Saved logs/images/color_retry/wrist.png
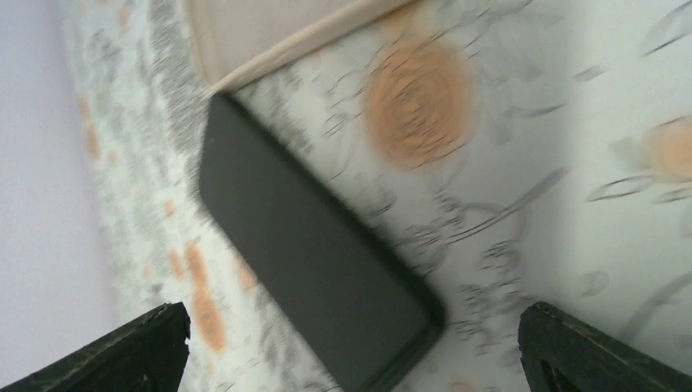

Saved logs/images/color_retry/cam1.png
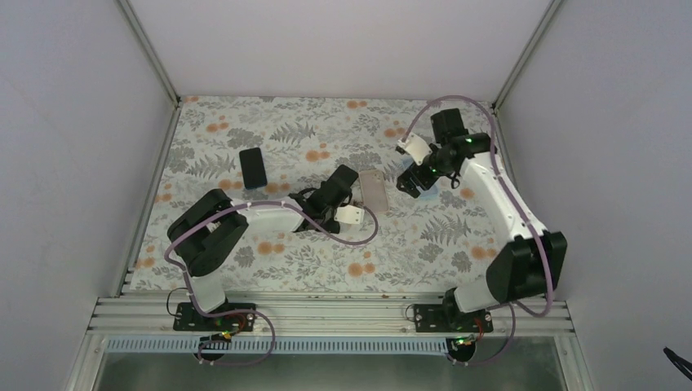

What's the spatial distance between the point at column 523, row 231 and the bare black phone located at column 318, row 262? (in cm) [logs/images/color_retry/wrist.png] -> 7.8
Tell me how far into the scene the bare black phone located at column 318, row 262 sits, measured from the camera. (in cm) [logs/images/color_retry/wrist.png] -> 14.2
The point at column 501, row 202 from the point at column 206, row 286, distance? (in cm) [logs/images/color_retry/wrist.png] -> 20.4
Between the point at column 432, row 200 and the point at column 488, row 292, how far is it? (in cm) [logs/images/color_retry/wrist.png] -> 3.1
